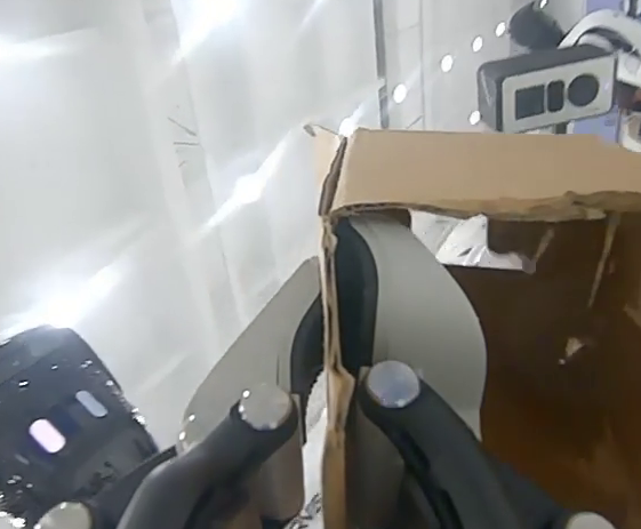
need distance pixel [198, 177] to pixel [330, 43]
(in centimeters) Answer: About 213.7 cm.
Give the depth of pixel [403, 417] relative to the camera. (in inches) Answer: About 3.2 in.
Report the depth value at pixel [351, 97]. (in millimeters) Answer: About 5829 mm.
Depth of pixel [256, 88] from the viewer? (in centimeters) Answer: About 485.6 cm.
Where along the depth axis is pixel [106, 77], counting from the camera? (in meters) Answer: About 3.845 m.
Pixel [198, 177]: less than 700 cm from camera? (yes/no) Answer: Yes.
